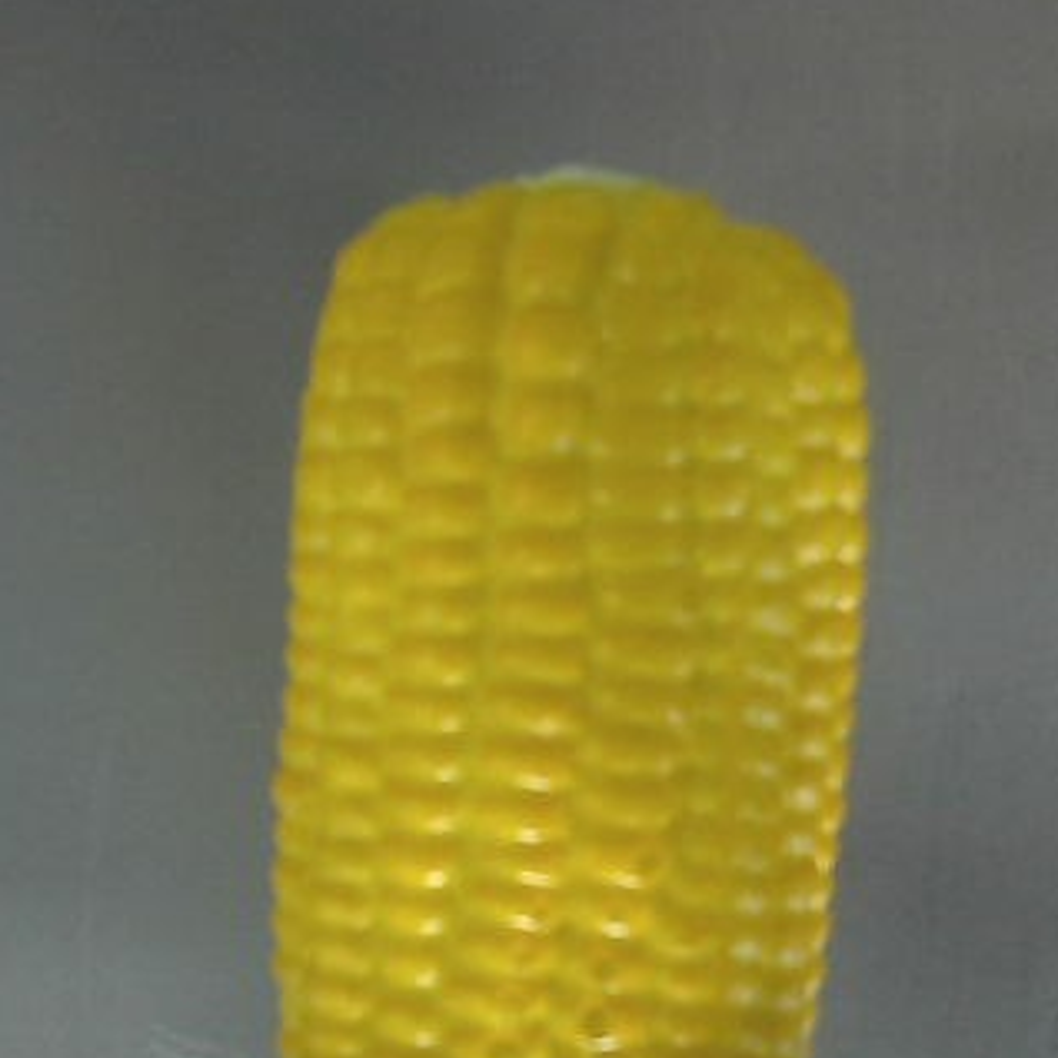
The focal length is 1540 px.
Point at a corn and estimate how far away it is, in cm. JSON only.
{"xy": [577, 497], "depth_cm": 13.2}
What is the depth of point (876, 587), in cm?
20.7
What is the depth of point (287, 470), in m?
0.210
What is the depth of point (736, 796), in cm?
13.5
